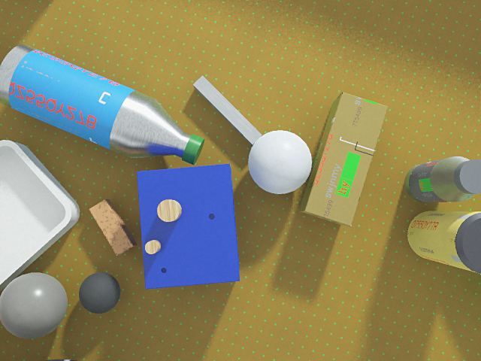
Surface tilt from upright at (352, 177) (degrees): 90
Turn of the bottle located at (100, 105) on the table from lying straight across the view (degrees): 23
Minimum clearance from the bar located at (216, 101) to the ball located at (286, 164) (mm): 4
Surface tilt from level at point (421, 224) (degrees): 90
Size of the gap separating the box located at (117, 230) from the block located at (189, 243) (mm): 19
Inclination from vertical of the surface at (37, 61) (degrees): 54
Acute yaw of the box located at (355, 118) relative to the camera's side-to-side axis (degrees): 72
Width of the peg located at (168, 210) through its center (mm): 21
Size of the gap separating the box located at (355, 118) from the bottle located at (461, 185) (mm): 53
